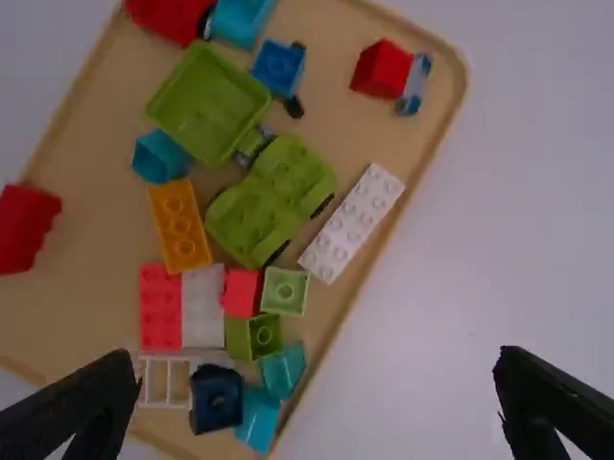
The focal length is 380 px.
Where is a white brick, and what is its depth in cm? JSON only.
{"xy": [353, 222], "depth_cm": 28.5}
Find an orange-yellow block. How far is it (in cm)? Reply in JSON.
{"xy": [178, 224], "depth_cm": 27.0}
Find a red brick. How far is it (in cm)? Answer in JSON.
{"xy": [24, 228], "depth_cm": 26.6}
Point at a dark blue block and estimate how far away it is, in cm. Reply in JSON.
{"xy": [216, 399], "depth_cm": 24.3}
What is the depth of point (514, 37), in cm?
30.0
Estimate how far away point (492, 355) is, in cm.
29.7
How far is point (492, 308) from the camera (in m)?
0.298
